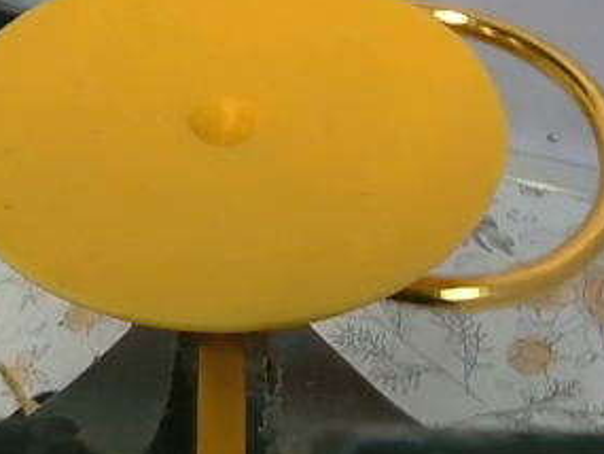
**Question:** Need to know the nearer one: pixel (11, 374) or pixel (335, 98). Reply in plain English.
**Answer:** Depth-wise, of pixel (11, 374) and pixel (335, 98), the nearer is pixel (335, 98).

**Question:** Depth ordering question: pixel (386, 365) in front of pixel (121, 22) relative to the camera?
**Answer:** no

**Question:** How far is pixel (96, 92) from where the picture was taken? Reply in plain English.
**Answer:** The depth of pixel (96, 92) is 10.6 cm.

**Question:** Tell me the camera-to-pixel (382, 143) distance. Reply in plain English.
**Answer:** The depth of pixel (382, 143) is 10.6 cm.

